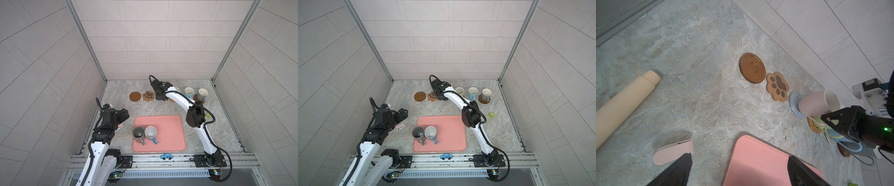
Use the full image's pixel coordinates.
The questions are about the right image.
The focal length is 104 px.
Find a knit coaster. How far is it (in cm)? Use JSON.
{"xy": [795, 103], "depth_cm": 43.9}
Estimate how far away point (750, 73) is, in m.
0.358
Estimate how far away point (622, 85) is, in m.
0.200
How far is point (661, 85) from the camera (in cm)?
23.0
